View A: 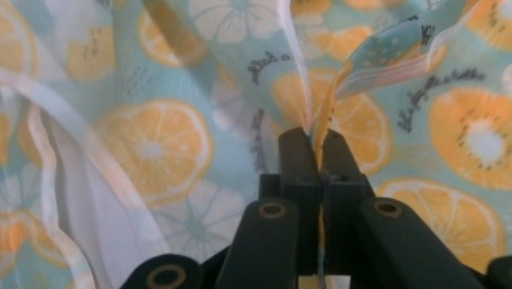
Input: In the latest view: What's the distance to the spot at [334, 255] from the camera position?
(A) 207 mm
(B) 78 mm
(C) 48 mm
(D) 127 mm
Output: B
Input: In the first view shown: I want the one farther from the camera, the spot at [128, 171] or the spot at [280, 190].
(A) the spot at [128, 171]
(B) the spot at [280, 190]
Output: A
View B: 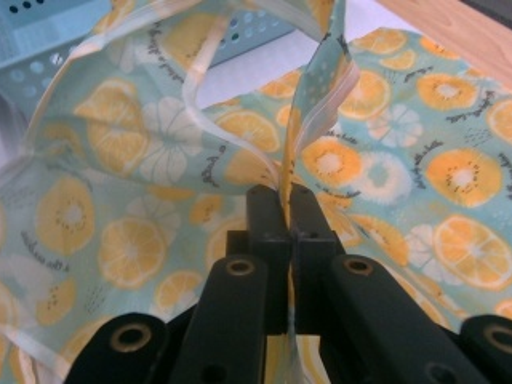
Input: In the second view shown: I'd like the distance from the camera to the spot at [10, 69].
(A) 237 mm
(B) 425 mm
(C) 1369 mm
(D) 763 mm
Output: A
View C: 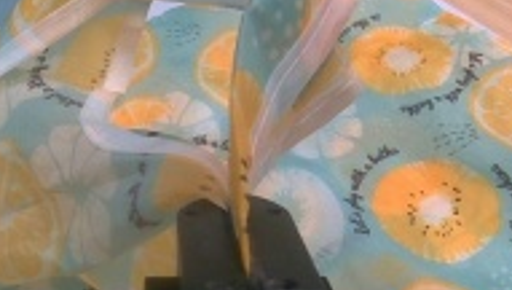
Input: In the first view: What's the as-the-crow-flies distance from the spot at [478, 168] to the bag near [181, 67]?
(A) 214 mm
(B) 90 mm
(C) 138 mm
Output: C
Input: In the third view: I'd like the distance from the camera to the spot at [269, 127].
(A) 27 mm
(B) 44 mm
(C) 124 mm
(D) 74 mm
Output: C
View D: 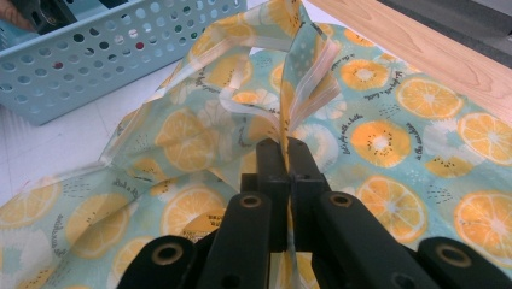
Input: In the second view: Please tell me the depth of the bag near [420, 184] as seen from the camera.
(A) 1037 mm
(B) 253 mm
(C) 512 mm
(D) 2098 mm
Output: B
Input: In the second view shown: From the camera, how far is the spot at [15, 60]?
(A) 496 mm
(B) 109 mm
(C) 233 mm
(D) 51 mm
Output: C
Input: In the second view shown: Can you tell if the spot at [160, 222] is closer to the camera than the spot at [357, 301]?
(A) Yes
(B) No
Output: B
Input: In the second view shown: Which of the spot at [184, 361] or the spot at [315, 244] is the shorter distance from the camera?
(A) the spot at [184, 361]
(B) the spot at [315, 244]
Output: A
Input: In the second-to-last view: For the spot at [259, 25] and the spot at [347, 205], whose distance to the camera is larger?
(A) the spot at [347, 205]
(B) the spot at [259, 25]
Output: A
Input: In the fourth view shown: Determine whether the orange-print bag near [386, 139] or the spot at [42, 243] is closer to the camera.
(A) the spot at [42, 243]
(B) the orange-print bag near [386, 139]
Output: A
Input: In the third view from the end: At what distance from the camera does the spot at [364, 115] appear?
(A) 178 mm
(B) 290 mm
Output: B
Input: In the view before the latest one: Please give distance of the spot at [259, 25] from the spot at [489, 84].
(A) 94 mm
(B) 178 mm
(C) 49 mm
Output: B
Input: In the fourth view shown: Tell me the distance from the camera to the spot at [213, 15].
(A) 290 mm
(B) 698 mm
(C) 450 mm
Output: A
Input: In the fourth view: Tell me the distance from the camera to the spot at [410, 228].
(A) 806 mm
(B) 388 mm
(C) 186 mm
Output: C
